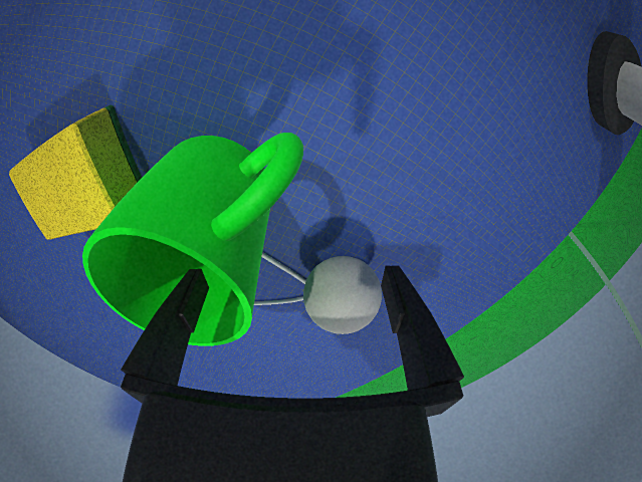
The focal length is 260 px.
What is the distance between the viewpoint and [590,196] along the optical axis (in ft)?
0.546

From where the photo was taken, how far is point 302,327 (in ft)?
0.881

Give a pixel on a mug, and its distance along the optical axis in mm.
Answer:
(193, 229), 78 mm

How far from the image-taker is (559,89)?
106 millimetres

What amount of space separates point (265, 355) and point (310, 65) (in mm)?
328

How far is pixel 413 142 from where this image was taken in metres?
0.140

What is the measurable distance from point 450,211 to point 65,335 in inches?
28.10

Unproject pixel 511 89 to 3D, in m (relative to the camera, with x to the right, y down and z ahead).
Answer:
(0.123, -0.094, 0.113)

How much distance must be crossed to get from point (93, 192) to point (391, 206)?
188mm

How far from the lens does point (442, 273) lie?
0.726ft

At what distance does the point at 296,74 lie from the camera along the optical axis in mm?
112

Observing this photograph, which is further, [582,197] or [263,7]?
[582,197]

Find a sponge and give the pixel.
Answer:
(76, 175)

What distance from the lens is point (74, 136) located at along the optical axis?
81 millimetres

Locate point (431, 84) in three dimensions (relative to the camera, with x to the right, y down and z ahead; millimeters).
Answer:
(62, -86, 116)

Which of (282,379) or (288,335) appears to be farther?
(282,379)

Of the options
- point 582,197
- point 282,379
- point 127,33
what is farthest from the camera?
point 282,379

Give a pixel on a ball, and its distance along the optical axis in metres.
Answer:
[342,294], 0.157 metres

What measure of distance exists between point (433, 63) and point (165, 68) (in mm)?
146

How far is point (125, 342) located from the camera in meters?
0.318
